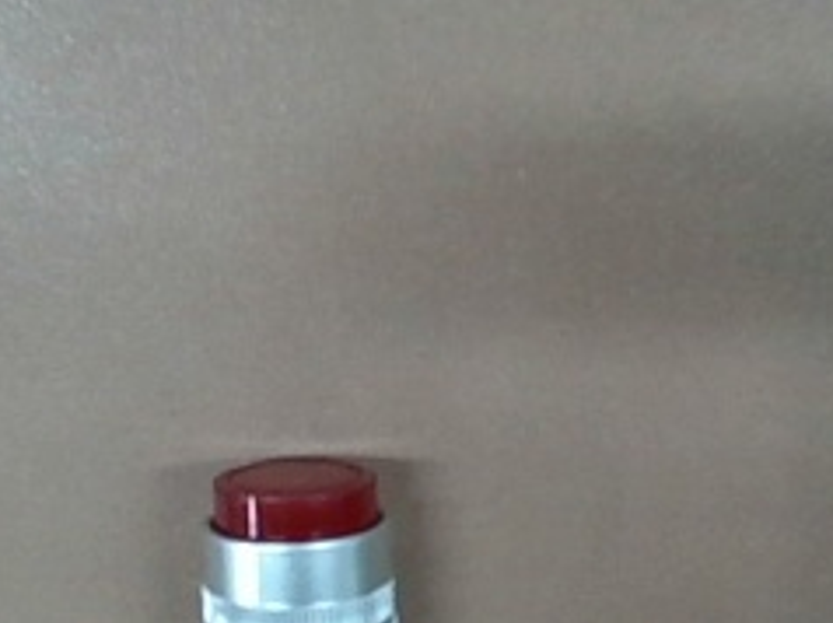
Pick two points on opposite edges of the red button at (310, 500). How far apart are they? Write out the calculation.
True size ~ 2.2 cm
Edge pixels: (215, 500), (376, 500)
Apparent size = 376 - 215 = 161 px
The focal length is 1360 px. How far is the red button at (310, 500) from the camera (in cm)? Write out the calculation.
Distance = focal length * true size / apparent size = 1360 * 2.2 / 161 = 18.6 cm
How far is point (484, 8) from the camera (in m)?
0.19
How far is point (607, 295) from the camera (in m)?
0.20
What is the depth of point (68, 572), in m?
0.21
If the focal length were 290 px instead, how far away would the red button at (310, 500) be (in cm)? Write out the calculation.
Distance = focal length * true size / apparent size = 290 * 2.2 / 161 = 4.0 cm
